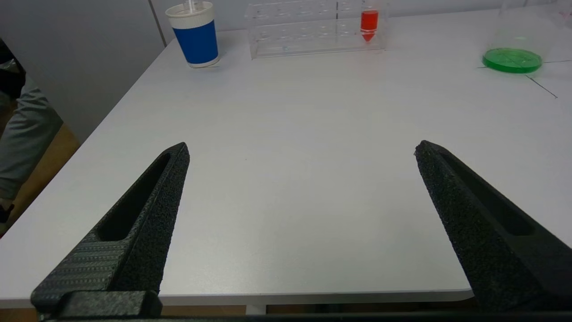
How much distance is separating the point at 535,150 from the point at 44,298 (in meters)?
0.395

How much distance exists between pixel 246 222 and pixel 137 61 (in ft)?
2.247

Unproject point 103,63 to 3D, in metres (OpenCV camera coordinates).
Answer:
(-0.485, -0.256, 0.770)

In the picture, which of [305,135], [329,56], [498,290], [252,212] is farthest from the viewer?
[329,56]

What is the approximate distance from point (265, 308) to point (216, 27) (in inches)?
24.87

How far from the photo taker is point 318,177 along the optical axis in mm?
298

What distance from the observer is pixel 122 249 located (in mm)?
71

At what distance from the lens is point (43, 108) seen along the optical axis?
0.912 metres

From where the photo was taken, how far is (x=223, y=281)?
22.7 centimetres

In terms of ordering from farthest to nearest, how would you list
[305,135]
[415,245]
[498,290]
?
[305,135], [415,245], [498,290]

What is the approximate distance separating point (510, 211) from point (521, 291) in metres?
0.023

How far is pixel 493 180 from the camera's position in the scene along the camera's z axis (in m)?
0.275

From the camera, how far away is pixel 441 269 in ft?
0.715

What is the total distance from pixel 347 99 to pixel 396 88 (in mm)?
76

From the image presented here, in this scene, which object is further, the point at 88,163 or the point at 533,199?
the point at 88,163

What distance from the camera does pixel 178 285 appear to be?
0.750ft

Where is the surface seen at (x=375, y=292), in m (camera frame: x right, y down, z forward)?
(0.067, 0.098, 0.209)

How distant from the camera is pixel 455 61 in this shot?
457 millimetres

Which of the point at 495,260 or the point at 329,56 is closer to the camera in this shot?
the point at 495,260

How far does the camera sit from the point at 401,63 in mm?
466

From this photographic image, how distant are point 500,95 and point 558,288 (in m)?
0.406

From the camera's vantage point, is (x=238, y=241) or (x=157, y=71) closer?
(x=238, y=241)

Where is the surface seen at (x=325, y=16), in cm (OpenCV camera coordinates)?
(9.6, -31.9, 64.5)
